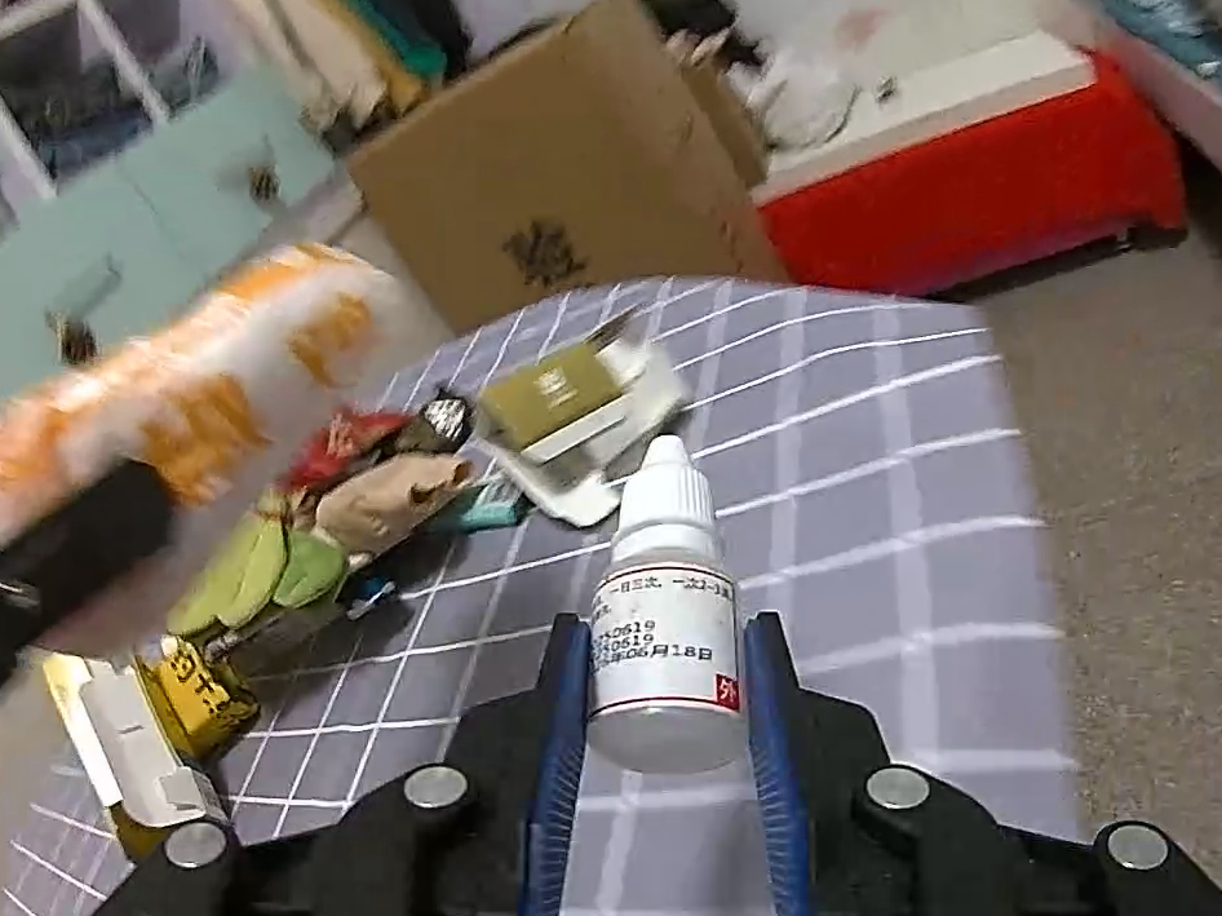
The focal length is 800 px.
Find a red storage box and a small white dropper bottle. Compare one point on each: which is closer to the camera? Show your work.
Red storage box: at (974, 186), depth ≈ 129.9 cm
Small white dropper bottle: at (664, 638), depth ≈ 11.1 cm
Comparison: 11.1 < 129.9
Answer: small white dropper bottle
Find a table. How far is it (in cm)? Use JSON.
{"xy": [897, 470], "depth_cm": 23.1}
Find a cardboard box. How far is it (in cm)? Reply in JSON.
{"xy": [561, 186], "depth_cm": 106.6}
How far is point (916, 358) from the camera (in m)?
0.265
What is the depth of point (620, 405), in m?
0.303
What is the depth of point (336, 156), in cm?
122.6
